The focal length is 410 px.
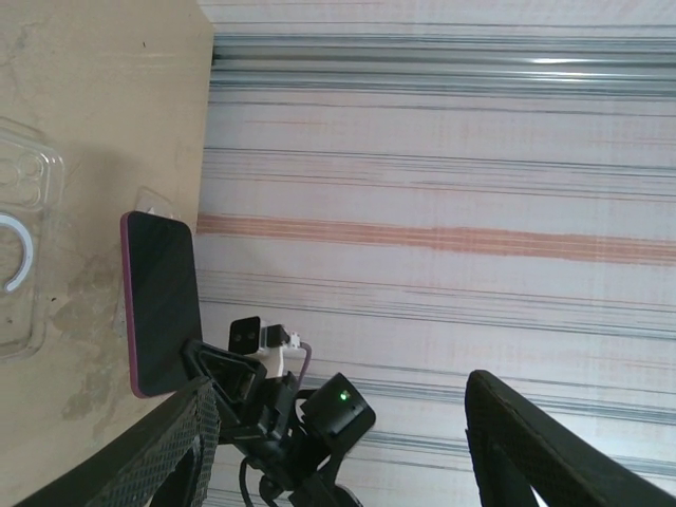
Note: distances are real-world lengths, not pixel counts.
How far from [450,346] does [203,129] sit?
0.466m

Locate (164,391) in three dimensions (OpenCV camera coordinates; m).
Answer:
(-0.131, 0.109, 0.316)

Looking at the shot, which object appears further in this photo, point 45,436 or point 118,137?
point 118,137

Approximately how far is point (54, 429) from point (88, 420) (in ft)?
0.131

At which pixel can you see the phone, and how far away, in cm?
(161,304), 33.4 cm

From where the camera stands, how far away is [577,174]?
0.586 metres

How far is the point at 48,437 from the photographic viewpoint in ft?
1.087

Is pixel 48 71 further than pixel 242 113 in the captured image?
No

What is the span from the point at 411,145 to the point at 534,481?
58.3cm

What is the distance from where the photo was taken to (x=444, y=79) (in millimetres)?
603

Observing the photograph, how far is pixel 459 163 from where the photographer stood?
0.603m

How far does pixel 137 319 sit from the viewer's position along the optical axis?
31.0 cm

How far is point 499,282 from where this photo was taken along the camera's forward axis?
593 millimetres

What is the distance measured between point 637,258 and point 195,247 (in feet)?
2.122

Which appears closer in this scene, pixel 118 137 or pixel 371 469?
pixel 118 137

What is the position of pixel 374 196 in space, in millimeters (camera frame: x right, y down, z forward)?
(61, -80, 615)

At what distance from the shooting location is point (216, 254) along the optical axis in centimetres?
63.7

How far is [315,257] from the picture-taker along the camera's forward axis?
62.1 cm
